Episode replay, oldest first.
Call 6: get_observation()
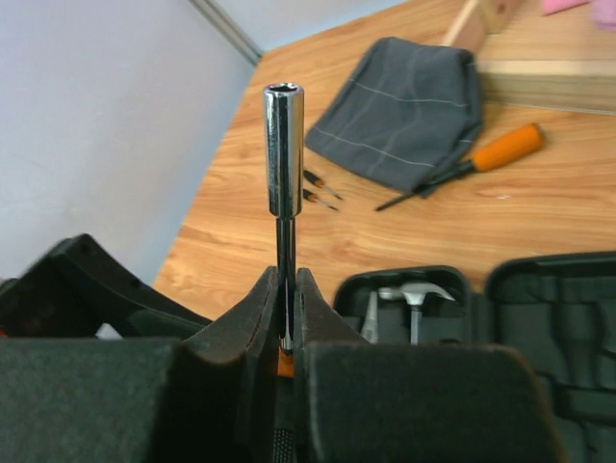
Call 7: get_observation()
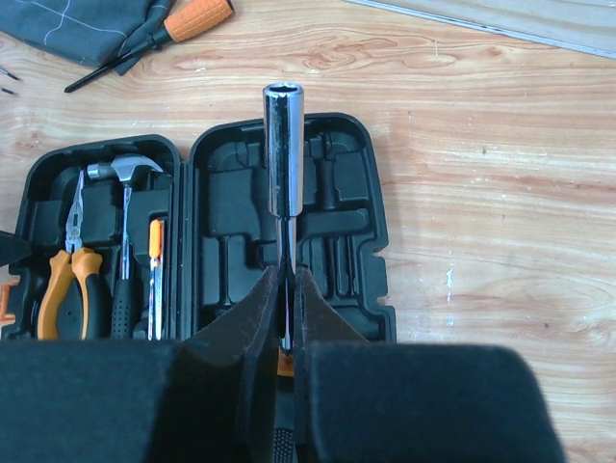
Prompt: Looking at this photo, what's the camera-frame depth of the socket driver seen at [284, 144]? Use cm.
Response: 9.1

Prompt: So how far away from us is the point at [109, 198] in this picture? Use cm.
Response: 30.7

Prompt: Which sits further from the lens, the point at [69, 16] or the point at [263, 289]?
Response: point at [69, 16]

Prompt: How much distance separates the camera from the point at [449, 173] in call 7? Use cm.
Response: 29.3

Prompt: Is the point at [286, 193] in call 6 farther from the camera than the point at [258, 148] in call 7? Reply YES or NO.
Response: NO

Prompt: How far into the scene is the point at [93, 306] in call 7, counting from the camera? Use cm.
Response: 29.2

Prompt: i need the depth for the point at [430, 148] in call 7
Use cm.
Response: 30.0

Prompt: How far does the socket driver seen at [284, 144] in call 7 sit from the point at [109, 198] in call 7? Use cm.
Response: 26.6

